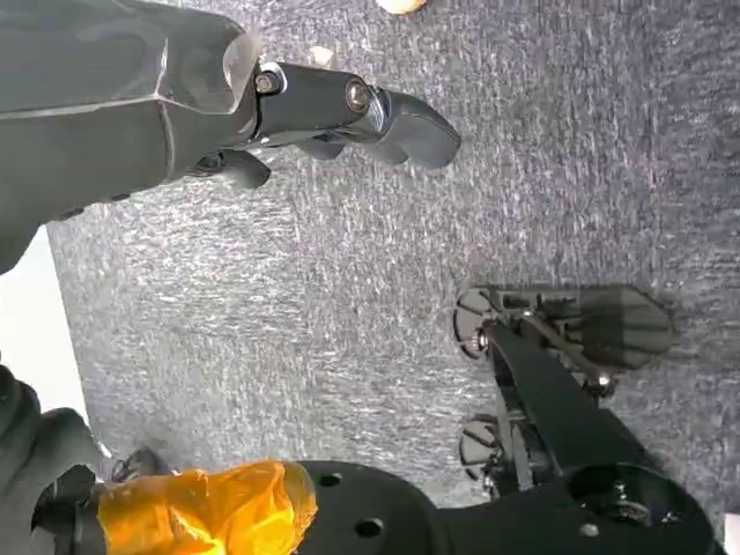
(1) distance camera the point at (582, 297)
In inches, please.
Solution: Around 10.7 in.
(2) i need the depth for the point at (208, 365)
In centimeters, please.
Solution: The depth is 47.1 cm.
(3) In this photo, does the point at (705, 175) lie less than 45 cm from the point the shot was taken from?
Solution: Yes
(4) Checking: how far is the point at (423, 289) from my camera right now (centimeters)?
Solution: 32.2 cm.
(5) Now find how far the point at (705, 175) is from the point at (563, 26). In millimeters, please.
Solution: Roughly 94 mm.
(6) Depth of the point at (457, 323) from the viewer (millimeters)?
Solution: That's 312 mm.
